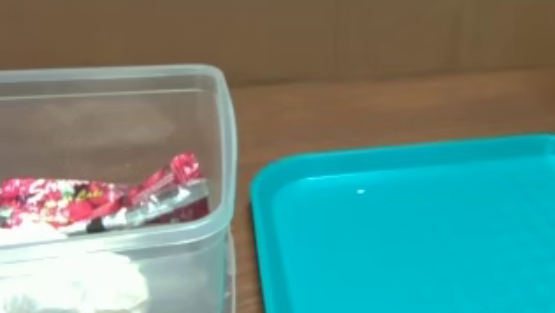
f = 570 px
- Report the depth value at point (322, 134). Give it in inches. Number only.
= 20.6
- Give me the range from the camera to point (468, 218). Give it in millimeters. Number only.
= 399
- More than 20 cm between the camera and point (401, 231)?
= yes
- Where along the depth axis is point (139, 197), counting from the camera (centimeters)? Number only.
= 37.5
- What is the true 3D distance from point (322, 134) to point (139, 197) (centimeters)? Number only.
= 20.0
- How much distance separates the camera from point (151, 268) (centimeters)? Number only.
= 24.9
